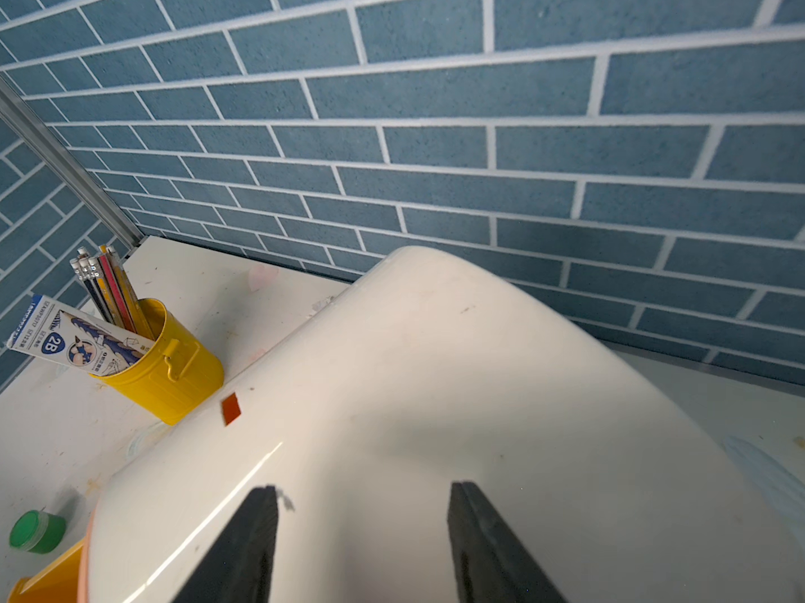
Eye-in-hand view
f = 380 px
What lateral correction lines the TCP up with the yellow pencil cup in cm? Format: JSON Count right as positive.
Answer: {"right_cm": -19.0}
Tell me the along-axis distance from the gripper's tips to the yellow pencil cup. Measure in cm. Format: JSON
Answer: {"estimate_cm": 25.4}
